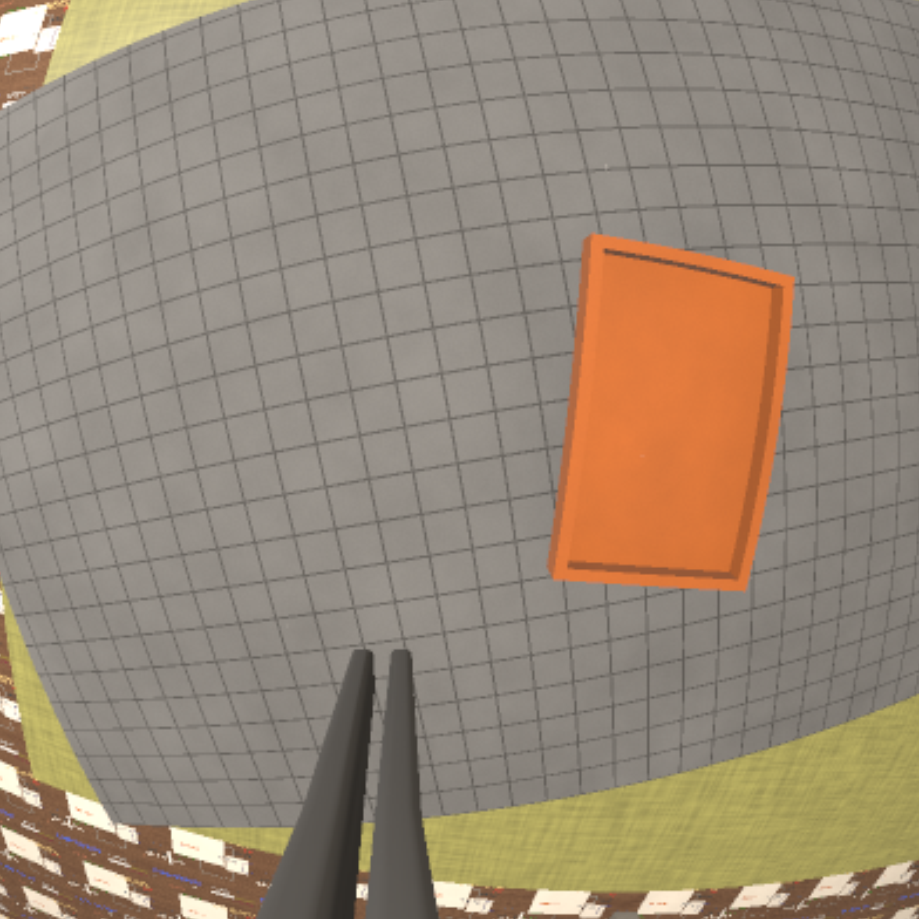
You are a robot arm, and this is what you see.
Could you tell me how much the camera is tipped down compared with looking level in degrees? 80
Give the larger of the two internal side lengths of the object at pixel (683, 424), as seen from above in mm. 113
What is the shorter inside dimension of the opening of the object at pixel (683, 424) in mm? 71
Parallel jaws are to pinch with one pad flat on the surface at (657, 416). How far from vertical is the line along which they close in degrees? 0
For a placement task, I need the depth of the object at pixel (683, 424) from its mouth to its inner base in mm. 9
